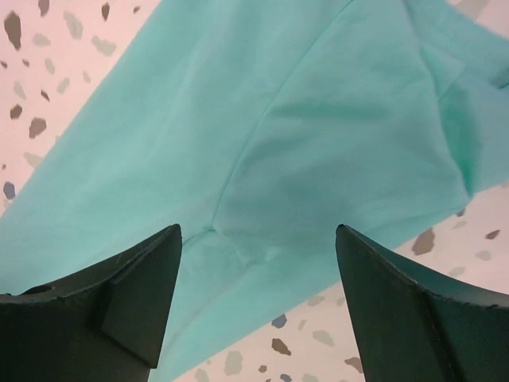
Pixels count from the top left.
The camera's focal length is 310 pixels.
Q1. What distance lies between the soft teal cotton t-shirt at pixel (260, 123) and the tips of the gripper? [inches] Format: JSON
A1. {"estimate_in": 3.7}

